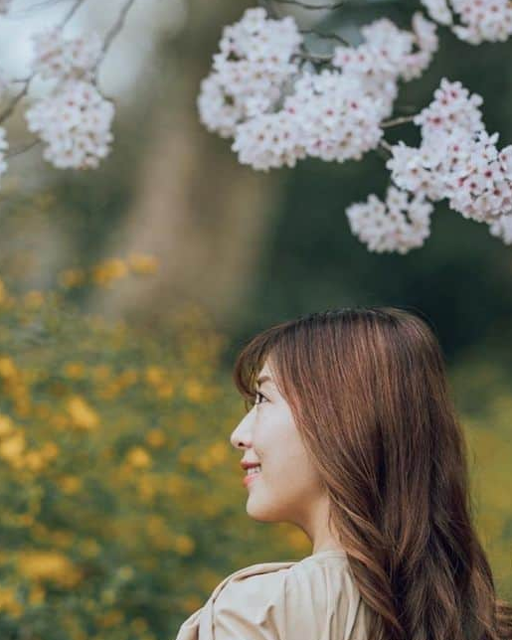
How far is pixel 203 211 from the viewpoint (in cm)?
850

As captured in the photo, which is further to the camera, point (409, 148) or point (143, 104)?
point (143, 104)

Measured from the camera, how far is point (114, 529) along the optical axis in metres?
3.55

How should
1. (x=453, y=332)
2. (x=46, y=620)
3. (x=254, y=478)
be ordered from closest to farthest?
1. (x=254, y=478)
2. (x=46, y=620)
3. (x=453, y=332)

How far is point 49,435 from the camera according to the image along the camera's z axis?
3.46 m

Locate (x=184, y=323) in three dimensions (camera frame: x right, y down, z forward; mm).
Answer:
(-203, 10, 4306)

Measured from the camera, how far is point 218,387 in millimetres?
4171

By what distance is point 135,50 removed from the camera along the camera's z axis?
14.7 m

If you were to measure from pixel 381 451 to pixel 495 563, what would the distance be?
8.27ft

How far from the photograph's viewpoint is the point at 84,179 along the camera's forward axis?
6.03 m

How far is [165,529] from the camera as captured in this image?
140 inches

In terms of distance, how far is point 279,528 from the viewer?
4.02 metres

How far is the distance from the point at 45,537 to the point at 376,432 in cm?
150

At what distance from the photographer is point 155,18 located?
13569 millimetres

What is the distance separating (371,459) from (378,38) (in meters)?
0.98

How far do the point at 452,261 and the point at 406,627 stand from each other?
35.3 ft

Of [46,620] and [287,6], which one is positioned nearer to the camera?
[46,620]

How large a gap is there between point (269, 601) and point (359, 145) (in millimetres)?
836

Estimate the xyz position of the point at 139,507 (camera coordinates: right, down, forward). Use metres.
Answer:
(-0.28, 0.45, 3.63)

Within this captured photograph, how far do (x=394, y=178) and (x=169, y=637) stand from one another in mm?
1440

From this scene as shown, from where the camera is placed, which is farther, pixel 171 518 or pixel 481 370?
pixel 481 370

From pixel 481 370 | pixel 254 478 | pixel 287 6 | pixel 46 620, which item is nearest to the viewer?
pixel 254 478

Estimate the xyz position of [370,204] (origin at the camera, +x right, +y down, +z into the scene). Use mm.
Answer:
(190, -192, 2558)
